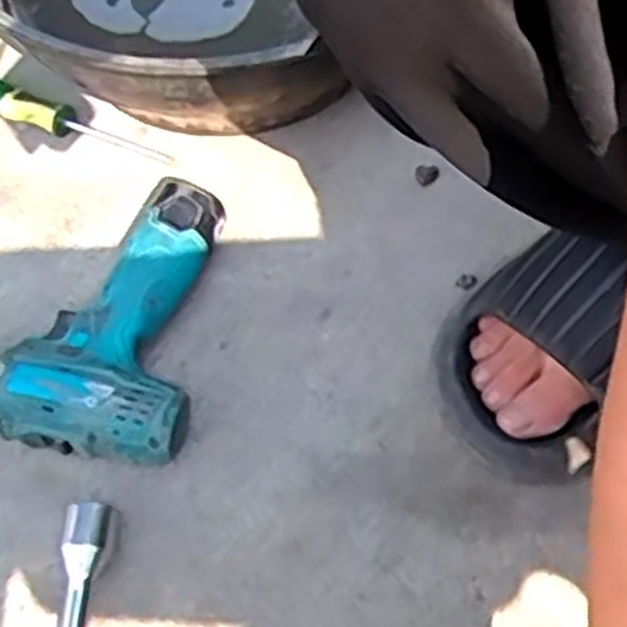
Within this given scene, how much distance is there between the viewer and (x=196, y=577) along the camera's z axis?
1.746ft

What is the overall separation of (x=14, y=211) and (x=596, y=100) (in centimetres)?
48.9

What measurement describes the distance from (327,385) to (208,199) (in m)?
0.142

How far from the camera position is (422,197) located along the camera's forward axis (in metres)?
0.653

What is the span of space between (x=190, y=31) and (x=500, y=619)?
43.4cm

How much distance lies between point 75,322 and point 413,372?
0.209 meters

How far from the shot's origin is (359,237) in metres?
0.642

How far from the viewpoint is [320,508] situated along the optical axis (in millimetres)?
549

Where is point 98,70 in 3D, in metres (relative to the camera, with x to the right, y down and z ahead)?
(-0.132, -0.149, 0.576)

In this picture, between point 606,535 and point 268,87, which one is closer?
point 606,535

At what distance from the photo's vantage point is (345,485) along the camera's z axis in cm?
55.6

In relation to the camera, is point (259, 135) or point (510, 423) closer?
point (510, 423)

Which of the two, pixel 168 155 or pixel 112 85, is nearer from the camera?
pixel 112 85

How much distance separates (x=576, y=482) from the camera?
1.790 ft

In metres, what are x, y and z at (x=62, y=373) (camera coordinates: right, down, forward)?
(-0.144, 0.035, 0.544)

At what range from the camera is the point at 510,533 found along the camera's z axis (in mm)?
541

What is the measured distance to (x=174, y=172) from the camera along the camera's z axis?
681 mm

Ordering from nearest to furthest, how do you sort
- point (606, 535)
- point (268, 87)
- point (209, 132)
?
point (606, 535) → point (268, 87) → point (209, 132)

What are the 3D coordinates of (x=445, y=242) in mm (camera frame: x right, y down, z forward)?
(88, -47, 633)

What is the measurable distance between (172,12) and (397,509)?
38.3 centimetres

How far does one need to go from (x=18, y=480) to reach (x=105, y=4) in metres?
0.340

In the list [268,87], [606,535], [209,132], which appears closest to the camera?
[606,535]

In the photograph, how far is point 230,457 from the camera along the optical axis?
22.40 inches
